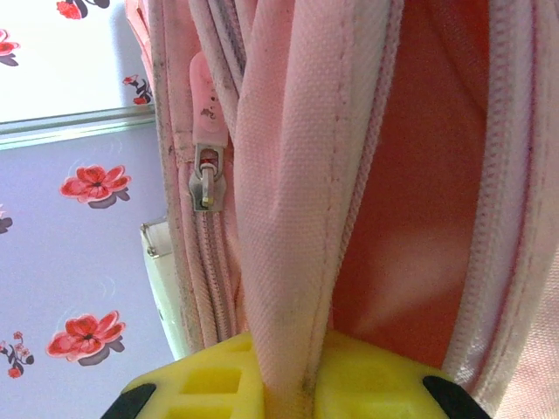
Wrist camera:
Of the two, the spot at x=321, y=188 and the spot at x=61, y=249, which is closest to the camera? spot at x=321, y=188
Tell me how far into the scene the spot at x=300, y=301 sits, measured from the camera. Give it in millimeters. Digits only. 66
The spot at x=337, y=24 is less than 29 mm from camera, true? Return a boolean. False
